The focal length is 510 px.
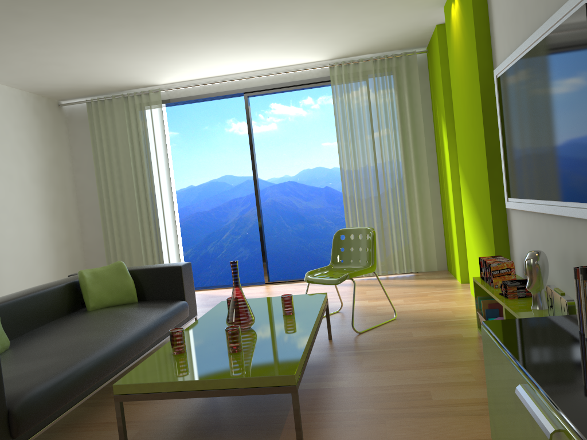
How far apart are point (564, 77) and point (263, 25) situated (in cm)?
295

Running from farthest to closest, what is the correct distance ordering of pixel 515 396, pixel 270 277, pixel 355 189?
pixel 270 277
pixel 355 189
pixel 515 396

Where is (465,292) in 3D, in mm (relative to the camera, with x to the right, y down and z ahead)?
(1627, 685, 4803)

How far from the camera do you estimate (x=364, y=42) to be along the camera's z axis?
543cm

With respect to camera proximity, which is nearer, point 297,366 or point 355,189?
point 297,366

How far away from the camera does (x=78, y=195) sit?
22.1ft

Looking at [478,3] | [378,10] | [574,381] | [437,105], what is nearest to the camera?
[574,381]

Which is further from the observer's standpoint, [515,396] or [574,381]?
[515,396]

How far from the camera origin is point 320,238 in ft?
41.2

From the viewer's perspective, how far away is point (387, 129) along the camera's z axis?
5.98 metres

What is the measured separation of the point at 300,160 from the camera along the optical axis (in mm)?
12484

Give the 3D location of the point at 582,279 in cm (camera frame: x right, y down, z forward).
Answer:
(82, 17, 144)

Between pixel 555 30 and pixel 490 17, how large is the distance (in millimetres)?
1297

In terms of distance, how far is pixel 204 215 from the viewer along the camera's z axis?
1237cm

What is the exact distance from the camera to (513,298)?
282 centimetres

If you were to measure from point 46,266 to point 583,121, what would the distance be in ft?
18.8

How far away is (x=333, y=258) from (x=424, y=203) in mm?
2037

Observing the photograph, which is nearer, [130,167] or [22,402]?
[22,402]

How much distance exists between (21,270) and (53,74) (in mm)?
2136

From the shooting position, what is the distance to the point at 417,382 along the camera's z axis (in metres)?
2.76

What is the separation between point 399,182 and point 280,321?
11.2 feet

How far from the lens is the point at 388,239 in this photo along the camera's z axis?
604 cm

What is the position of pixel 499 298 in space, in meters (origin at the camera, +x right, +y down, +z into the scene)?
(1.16, 0.44, 2.86)
